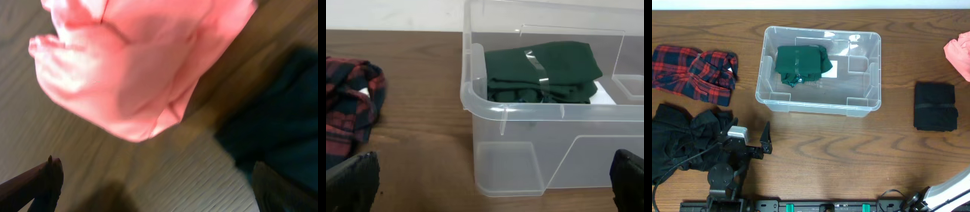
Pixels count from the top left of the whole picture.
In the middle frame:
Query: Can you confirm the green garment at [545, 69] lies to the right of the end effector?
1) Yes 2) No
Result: 1
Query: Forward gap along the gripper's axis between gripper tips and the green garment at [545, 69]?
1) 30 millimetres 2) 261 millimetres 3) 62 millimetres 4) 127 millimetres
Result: 2
